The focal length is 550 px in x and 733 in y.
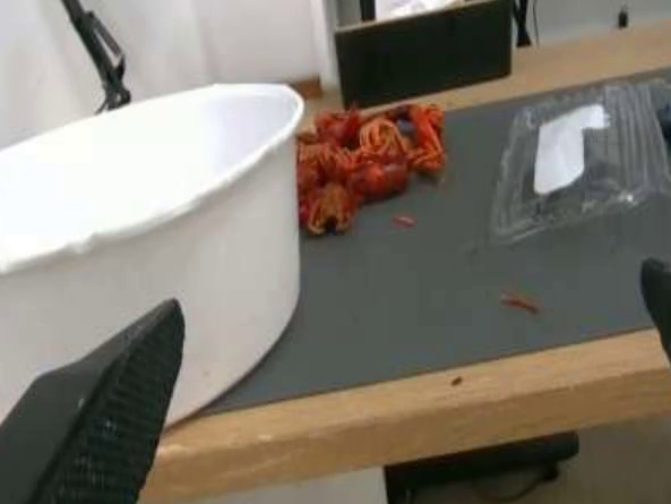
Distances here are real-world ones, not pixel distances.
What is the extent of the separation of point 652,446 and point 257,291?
1.243m

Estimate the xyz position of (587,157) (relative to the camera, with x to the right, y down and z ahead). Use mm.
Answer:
(171, -48, 366)

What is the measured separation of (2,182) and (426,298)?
27.6 centimetres

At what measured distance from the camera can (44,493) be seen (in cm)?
7.3

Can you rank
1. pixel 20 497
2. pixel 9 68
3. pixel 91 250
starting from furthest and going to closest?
pixel 9 68 → pixel 91 250 → pixel 20 497

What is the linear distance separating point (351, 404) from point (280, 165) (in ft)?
0.318

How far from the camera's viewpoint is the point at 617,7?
2.849m

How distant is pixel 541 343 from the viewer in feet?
0.889

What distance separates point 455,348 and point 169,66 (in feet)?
2.277

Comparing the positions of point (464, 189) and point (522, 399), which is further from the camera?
point (464, 189)

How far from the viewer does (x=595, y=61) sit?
683 millimetres

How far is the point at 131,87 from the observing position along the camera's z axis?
0.855m

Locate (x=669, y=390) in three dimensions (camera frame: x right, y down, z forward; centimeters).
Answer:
(15.4, 4.8, 24.6)

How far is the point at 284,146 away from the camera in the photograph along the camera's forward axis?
283 millimetres

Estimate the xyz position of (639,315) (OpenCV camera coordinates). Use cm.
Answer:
(15.5, 2.4, 27.3)

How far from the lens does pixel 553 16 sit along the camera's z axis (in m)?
2.858

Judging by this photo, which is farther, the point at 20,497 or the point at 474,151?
the point at 474,151

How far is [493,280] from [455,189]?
123 millimetres

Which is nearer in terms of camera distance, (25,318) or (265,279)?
(25,318)

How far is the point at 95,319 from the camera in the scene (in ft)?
0.766

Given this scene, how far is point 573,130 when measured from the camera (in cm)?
39.9

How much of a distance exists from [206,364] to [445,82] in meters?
0.524

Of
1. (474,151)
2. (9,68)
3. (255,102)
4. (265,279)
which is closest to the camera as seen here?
(265,279)
